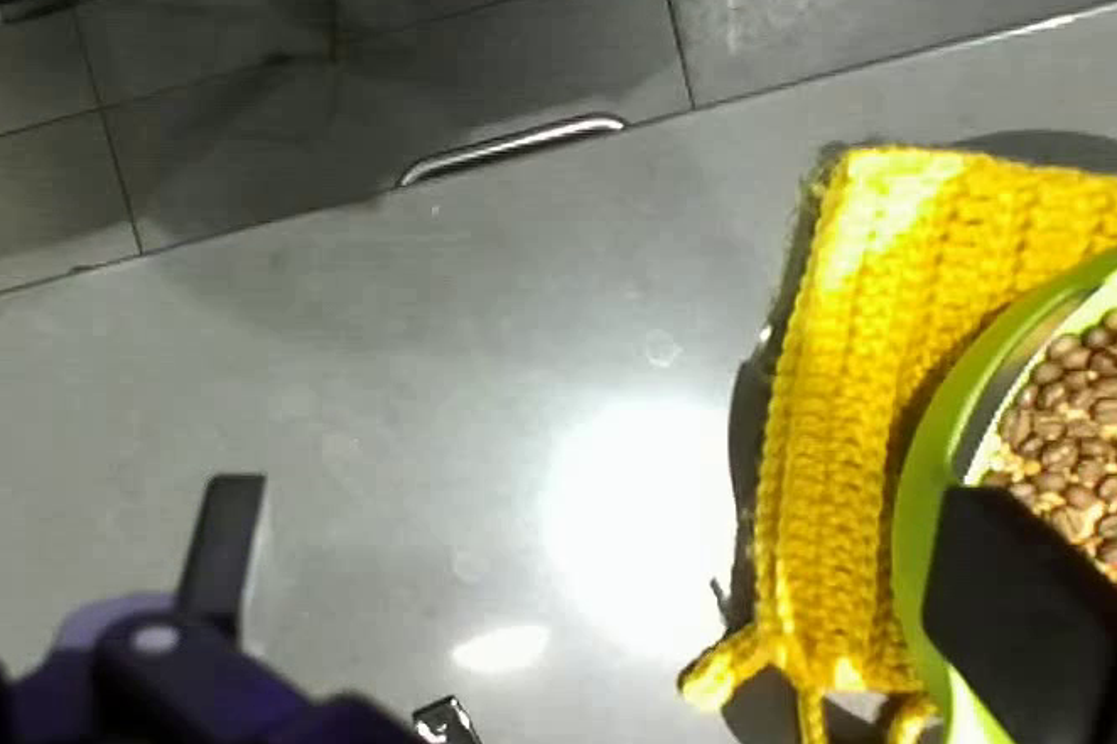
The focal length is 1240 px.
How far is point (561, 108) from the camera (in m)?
1.293
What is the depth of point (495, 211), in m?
0.402
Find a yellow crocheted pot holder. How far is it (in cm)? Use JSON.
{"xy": [950, 225], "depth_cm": 38.5}
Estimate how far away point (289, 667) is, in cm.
41.6
